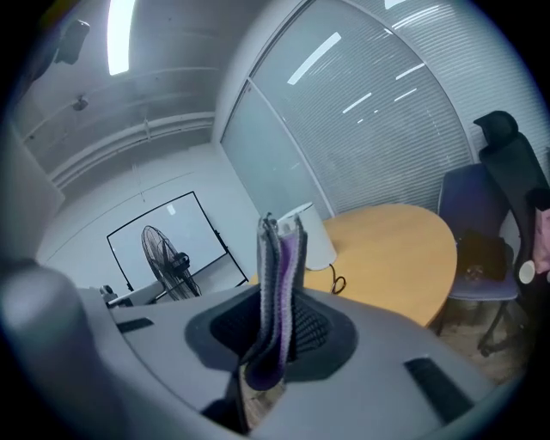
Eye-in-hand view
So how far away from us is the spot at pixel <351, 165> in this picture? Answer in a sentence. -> Relative to the camera, the spot at pixel <351, 165> sits at a depth of 2.7ft.
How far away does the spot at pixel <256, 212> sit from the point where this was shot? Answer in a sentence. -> Looking through the camera, the spot at pixel <256, 212> is about 6.6ft away.
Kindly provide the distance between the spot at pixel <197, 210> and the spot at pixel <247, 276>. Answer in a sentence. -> The spot at pixel <197, 210> and the spot at pixel <247, 276> sit about 3.8ft from each other.
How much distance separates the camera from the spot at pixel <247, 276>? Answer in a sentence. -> The camera sees the spot at pixel <247, 276> at a depth of 6.0ft.
